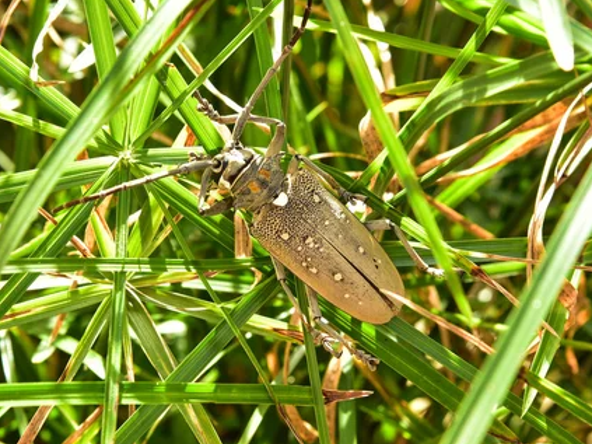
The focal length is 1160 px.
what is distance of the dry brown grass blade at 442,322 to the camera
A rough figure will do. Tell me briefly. About 220 mm.
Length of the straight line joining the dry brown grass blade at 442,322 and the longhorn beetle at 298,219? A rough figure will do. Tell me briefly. Close to 35 mm.
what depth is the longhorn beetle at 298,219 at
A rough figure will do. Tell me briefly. It's 231 mm away.
